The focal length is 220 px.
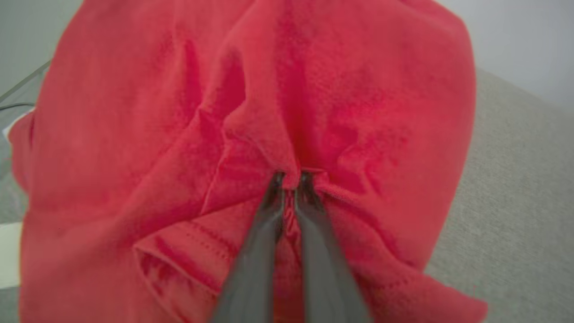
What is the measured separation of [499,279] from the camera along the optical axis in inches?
4.76

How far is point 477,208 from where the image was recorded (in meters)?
0.140

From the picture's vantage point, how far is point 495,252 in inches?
5.03

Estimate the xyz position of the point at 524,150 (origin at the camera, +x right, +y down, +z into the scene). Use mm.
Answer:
(192, -17, 168)

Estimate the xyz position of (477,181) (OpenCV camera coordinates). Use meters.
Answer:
(0.132, 0.007, 0.148)

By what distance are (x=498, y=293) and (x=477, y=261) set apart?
0.065 ft

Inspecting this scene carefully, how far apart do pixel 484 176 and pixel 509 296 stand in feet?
0.252

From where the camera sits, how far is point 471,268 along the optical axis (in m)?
0.122

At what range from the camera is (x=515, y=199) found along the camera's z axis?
14.6 cm

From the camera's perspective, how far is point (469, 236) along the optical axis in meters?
0.130

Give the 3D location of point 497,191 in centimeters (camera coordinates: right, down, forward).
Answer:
(14.7, 1.4, 14.7)

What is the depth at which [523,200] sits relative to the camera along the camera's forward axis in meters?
0.147

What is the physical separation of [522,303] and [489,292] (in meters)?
0.023

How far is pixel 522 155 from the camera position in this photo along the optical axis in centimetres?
16.4

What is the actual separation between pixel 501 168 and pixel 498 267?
0.075 metres

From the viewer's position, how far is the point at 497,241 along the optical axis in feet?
0.429
